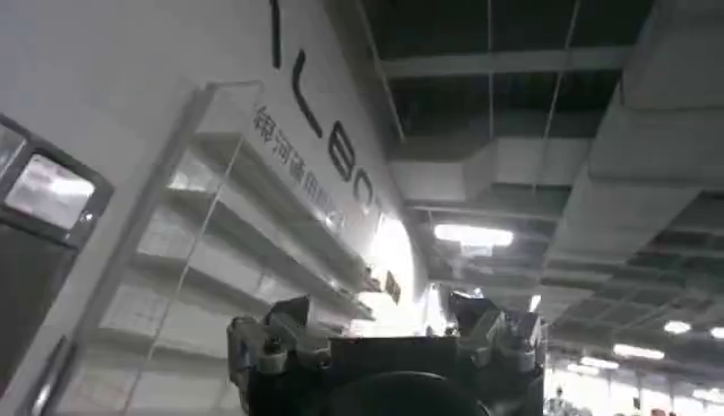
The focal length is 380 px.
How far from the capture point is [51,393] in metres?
1.447

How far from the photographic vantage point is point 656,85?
106.46 inches

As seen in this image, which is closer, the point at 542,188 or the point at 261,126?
the point at 261,126

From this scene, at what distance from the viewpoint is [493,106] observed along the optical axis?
16.250 ft

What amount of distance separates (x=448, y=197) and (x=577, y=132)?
205.1cm

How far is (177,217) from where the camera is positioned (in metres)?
1.867

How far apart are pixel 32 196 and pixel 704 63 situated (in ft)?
11.438

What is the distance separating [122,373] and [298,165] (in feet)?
6.392

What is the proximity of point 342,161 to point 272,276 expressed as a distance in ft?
5.458

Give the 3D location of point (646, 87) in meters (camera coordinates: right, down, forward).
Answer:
(2.077, -0.947, 2.748)

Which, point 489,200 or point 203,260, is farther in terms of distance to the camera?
point 489,200

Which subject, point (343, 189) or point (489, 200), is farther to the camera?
point (489, 200)

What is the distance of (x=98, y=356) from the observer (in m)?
1.556

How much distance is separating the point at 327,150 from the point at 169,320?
2.214m

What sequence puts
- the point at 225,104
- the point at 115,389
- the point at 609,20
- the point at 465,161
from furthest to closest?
the point at 465,161
the point at 609,20
the point at 225,104
the point at 115,389

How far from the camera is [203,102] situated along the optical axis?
2.001 metres

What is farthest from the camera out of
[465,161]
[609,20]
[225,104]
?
[465,161]

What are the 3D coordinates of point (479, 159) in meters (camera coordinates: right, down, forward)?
(1.518, -0.747, 5.052)

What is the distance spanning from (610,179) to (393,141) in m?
2.819

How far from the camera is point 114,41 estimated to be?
1621 mm

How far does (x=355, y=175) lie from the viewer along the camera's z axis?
14.364 ft

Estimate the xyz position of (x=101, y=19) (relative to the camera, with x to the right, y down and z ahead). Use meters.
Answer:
(-1.122, -0.827, 1.567)

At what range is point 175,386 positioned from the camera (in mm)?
2036
